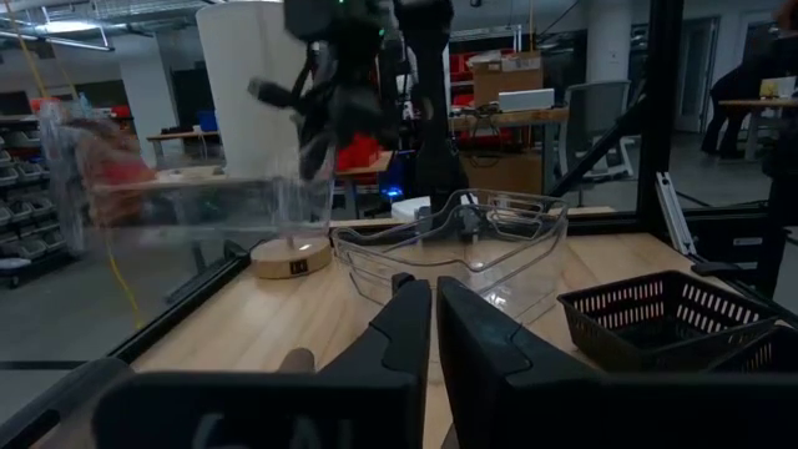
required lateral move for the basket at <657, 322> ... Right
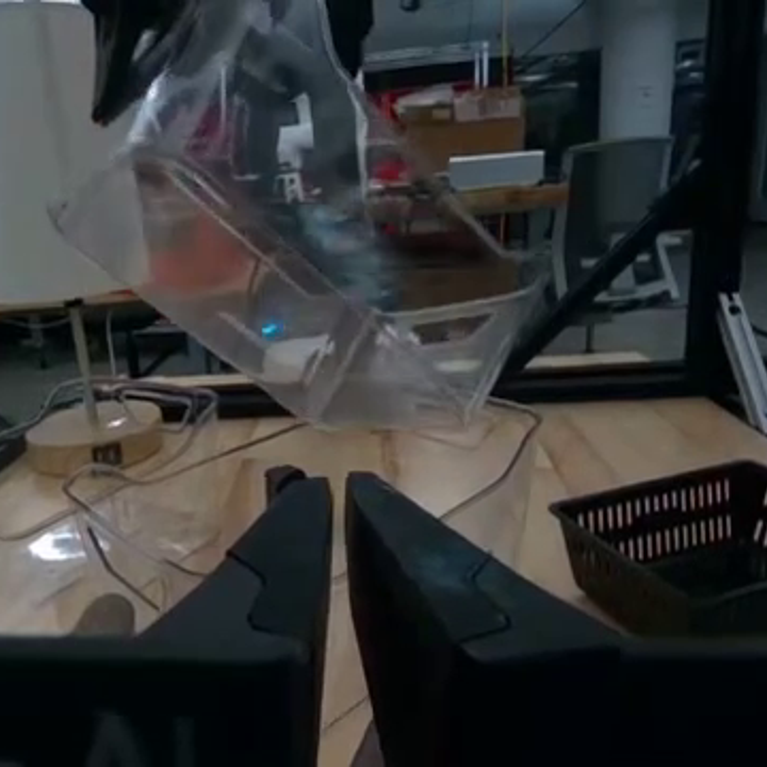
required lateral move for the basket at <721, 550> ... Right
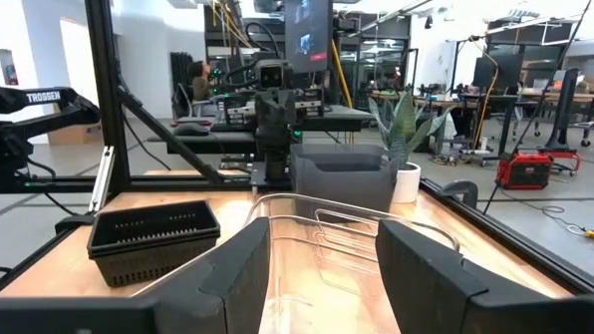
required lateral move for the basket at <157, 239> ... Left
